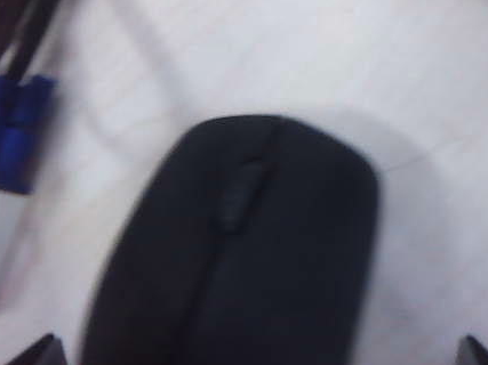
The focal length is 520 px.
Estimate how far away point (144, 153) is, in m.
0.157
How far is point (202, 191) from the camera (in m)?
0.120
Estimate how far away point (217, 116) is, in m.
0.154
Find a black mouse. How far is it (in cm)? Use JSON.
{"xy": [228, 300], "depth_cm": 10.6}
